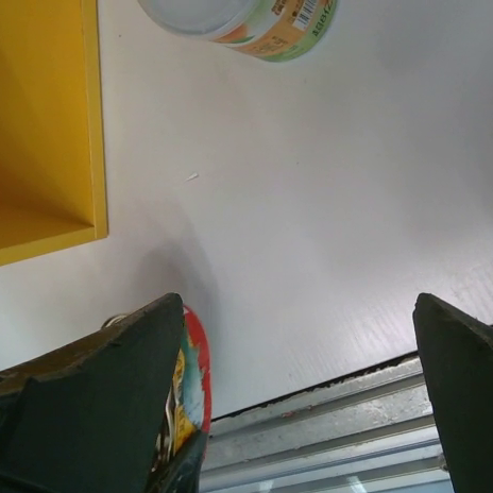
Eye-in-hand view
Compared to the small can near 241,17, which way vertically is the held tin near 196,372 in the image, down or up?
down
Can you tell if the held tin near 196,372 is to the right of your hand? True or false?
false
would moving the small can near 241,17 left put more distance between it and the gripper? True or false?
true
i need to know: does the held tin near 196,372 go farther from the camera or closer to the camera when it's moved to the small can near 241,17?
closer
